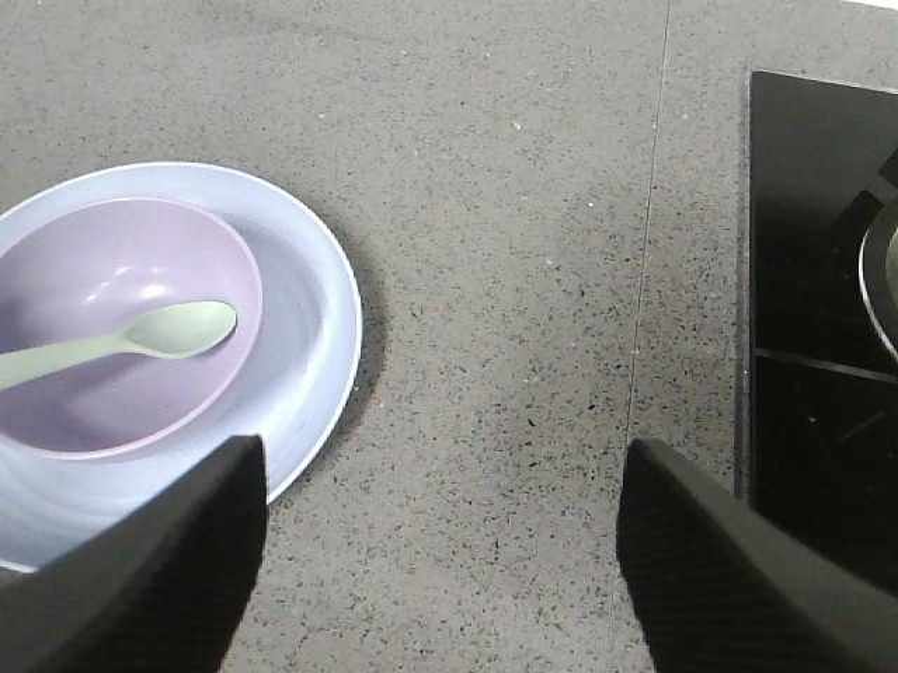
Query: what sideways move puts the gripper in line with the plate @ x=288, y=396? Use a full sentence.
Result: The side-to-side move that centers the gripper on the plate @ x=288, y=396 is 78 millimetres to the left.
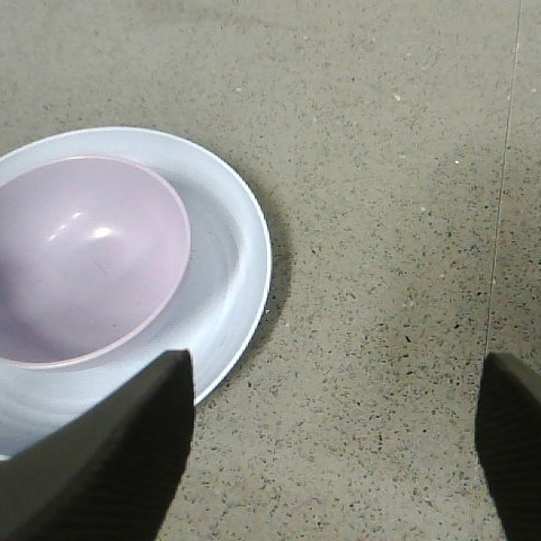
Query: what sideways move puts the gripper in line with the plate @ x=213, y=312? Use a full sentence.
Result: The side-to-side move that centers the gripper on the plate @ x=213, y=312 is 77 millimetres to the left.
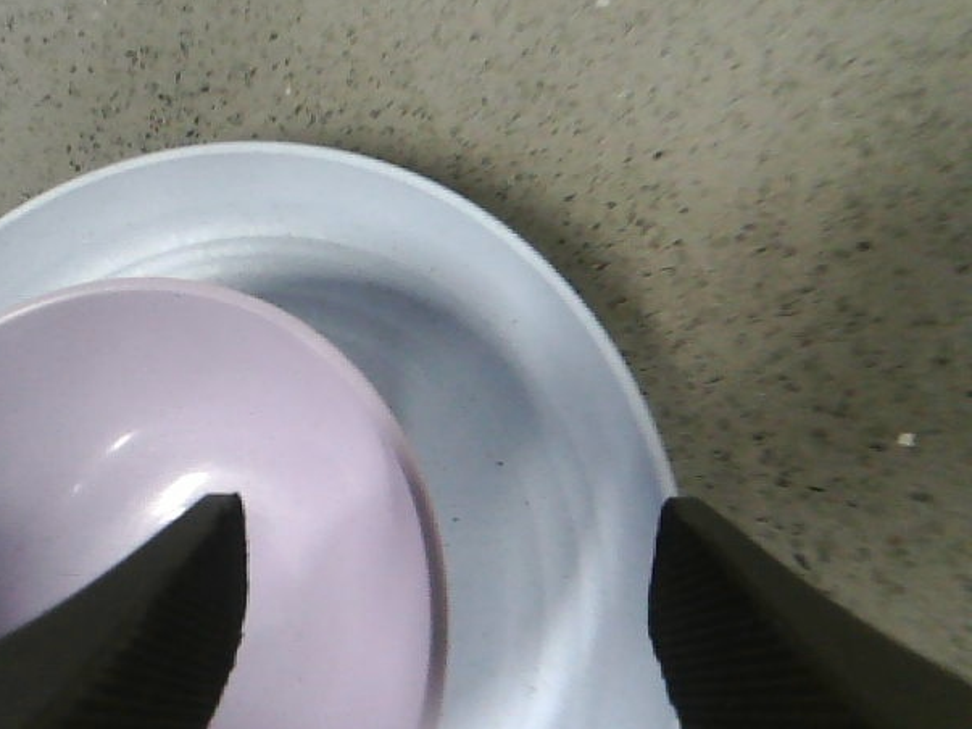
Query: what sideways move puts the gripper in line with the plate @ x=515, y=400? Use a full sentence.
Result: The side-to-side move that centers the gripper on the plate @ x=515, y=400 is 14 millimetres to the right.
